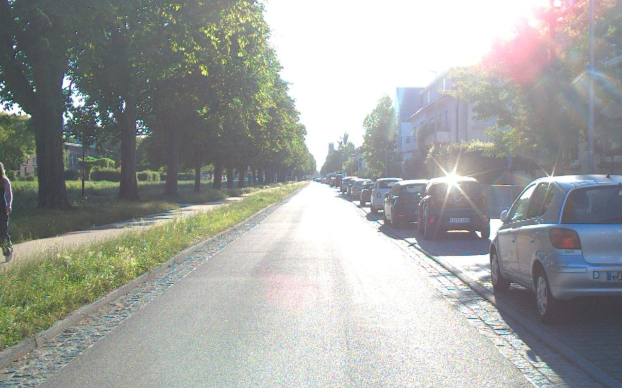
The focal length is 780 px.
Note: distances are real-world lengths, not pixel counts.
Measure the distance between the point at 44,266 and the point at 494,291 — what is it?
20.4 ft

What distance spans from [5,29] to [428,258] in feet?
52.6

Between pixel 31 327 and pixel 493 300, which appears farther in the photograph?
pixel 493 300

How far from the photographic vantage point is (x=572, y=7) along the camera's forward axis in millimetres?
22333

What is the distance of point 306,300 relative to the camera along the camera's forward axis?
9524 millimetres

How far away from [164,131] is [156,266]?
127 ft

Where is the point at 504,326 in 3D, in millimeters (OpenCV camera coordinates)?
(2029, 1321, 8180)

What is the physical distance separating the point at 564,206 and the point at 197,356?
4102 millimetres

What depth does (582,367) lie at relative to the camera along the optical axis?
21.0 ft

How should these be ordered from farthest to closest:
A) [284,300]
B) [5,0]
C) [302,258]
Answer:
1. [5,0]
2. [302,258]
3. [284,300]

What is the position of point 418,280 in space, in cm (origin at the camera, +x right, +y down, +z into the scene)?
(160, 122, 1164)

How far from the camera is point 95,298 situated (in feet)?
30.9

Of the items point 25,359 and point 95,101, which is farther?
point 95,101

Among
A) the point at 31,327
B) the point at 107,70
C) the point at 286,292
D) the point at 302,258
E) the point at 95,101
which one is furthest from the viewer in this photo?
the point at 95,101

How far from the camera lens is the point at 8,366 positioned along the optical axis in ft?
21.6

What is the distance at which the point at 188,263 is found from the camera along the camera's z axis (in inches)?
547

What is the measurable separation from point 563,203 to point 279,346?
3353mm

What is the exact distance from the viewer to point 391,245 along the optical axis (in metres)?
17.2

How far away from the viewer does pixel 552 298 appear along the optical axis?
26.6 ft

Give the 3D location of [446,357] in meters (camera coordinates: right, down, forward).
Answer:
(1.17, 1.34, 6.71)

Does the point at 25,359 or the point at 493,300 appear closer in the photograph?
the point at 25,359

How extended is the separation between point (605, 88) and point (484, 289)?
539 inches

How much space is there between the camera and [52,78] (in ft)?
83.0
